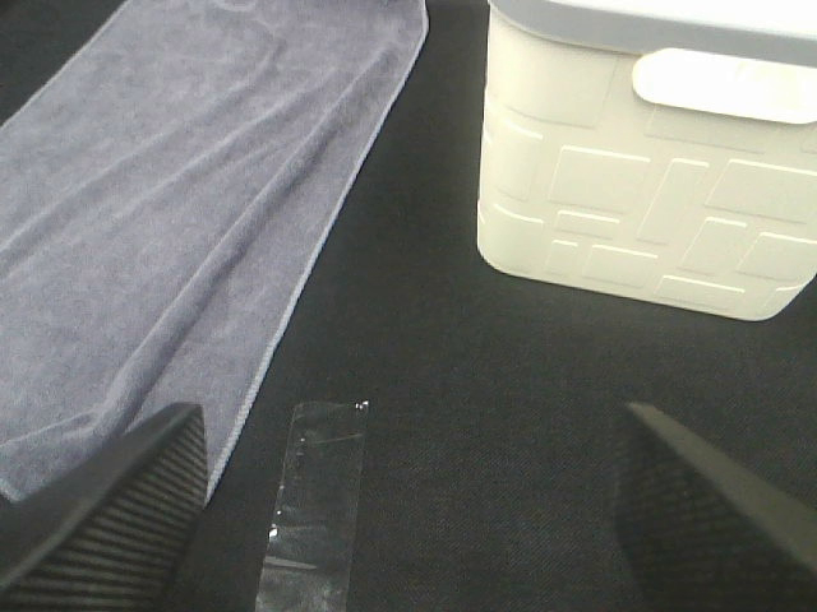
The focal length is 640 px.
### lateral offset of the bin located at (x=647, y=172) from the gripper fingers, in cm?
right 13.5 cm

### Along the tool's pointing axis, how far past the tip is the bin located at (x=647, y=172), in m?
0.244 m

